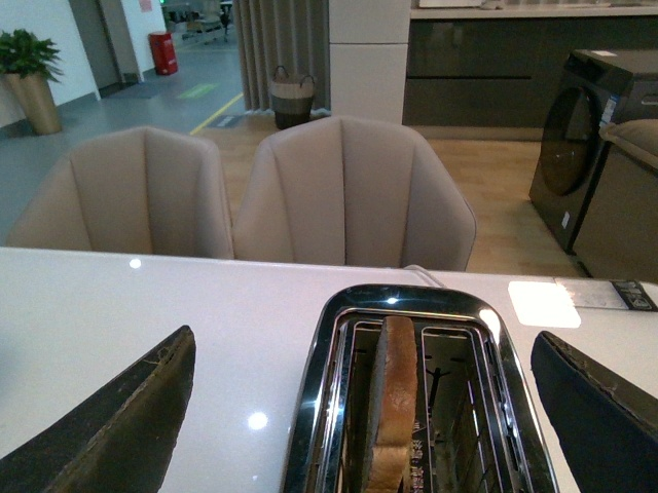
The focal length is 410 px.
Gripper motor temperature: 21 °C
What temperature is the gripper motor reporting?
The gripper motor is reporting 21 °C.
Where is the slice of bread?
It is standing in the left slot of the toaster.
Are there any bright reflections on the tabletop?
Yes, small bright spots of light are reflected on the glossy white tabletop.
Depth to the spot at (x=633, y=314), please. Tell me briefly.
Close to 60.5 cm.
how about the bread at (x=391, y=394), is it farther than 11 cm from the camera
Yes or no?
Yes.
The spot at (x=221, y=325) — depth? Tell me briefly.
About 60.3 cm.
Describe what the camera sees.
A white table holds a toaster with a shiny metal top and a slice of bread in one of its slots, with dark gripper fingers at both sides of the view. Two beige padded chairs stand at the far side of the table. Behind them are a dark front-loading washing machine, cabinets, a basket, a curtain and a potted plant.
